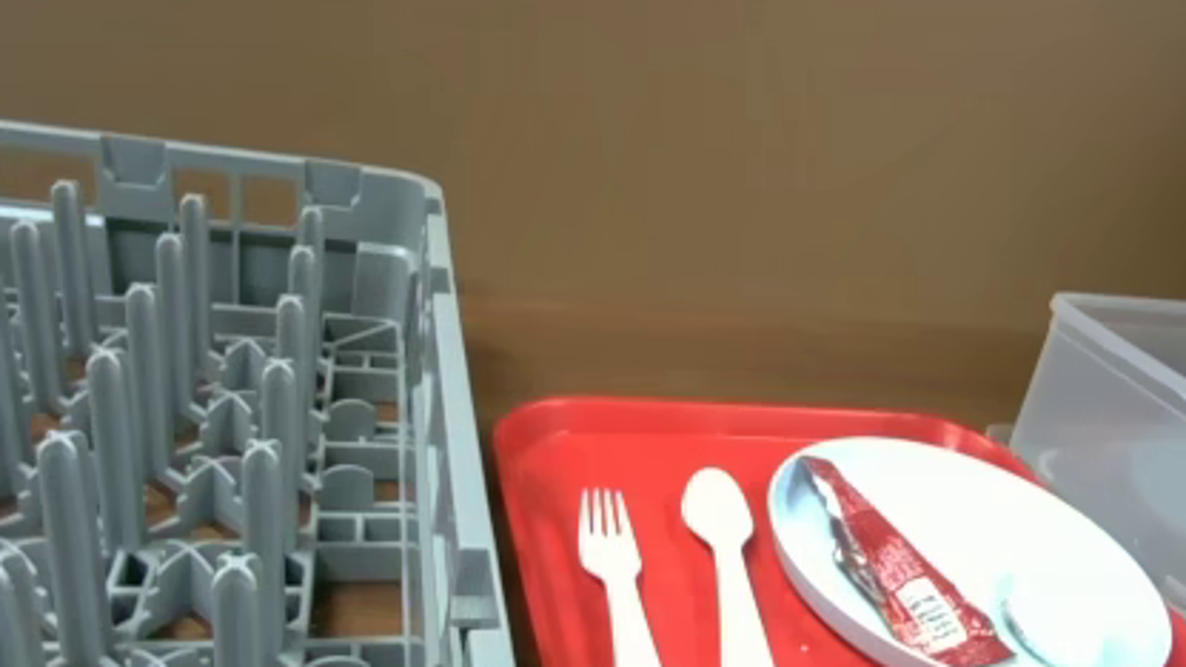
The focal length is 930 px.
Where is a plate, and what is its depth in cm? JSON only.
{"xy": [999, 534], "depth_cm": 46.4}
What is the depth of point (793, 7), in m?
0.58
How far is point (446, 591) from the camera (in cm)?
25.4
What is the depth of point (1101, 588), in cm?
43.5
